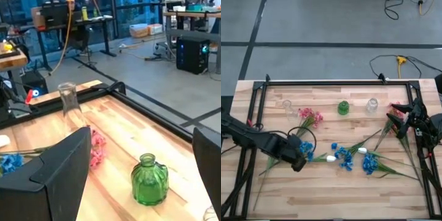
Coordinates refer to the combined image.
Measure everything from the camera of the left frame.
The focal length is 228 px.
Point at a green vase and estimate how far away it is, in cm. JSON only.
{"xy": [150, 181], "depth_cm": 37.2}
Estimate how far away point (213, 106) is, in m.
2.458
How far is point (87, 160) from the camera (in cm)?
9.8
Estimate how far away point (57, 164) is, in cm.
6.8
